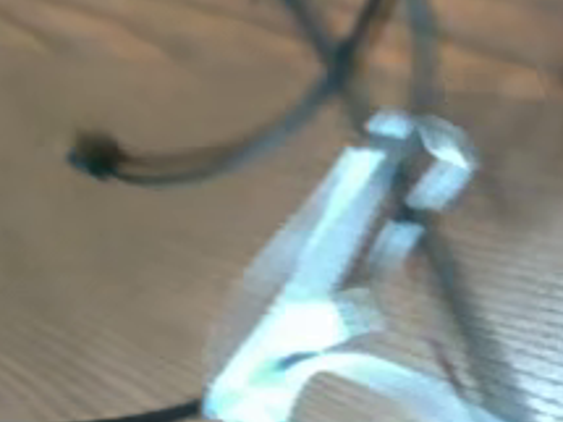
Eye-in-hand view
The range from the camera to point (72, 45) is 40 cm.
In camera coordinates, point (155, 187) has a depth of 36 cm.
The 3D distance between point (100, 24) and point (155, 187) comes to 8 cm.
